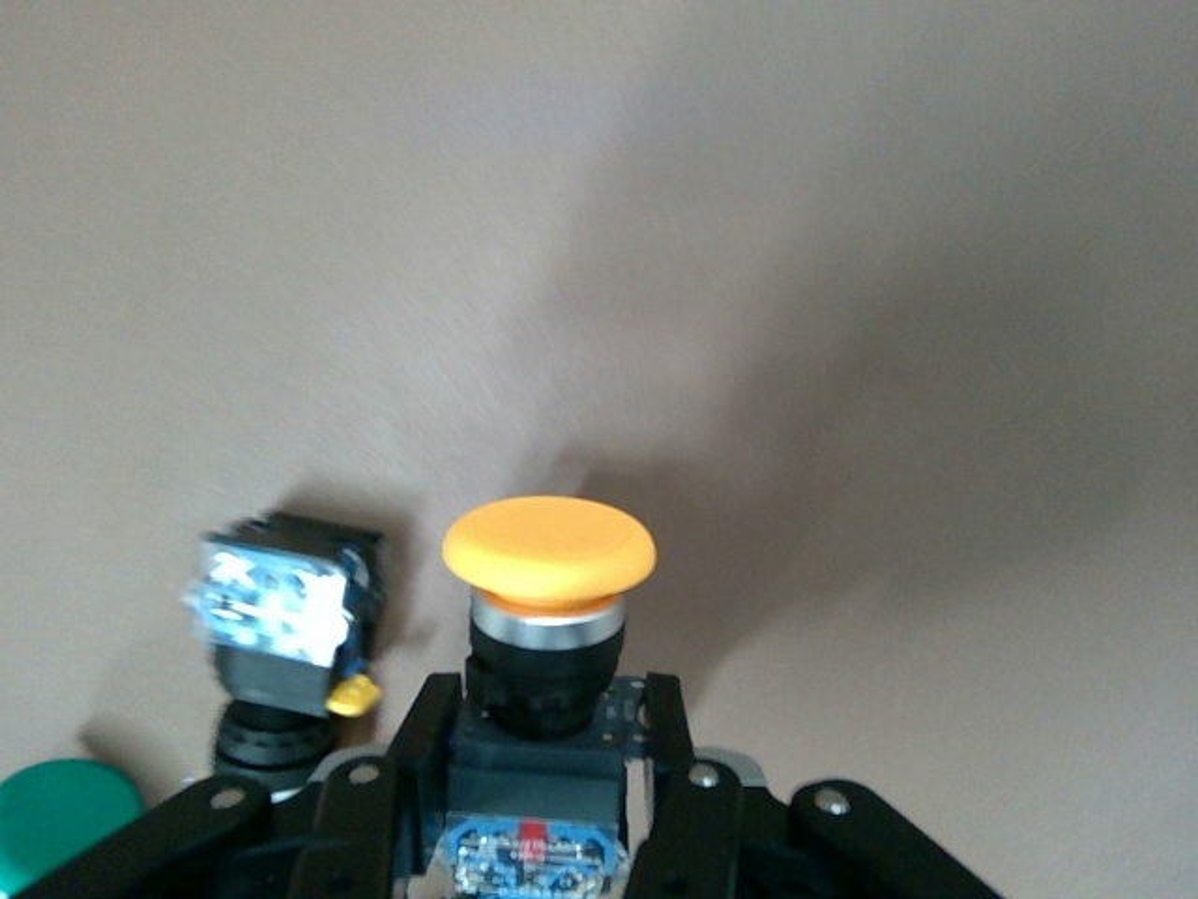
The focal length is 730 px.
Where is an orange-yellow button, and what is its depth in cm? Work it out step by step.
Position in the image: (547, 553)
Edge pixels: (444, 555), (654, 555)
Apparent size = 654 - 444 = 210 px
True size: about 3.7 cm
Distance = focal length * true size / apparent size = 730 * 3.7 / 210 = 12.9 cm
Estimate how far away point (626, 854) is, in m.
0.14
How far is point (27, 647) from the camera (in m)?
0.20
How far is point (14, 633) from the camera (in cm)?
20.0
